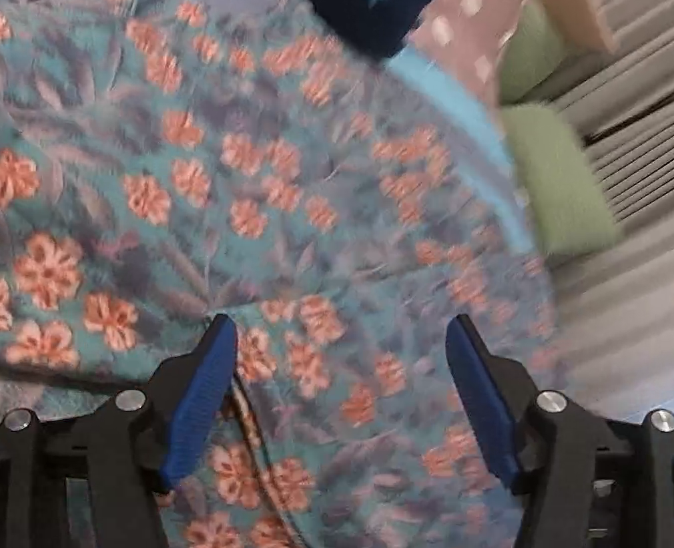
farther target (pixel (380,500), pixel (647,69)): pixel (647,69)
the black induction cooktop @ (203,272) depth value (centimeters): not found
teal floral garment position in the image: (153,191)
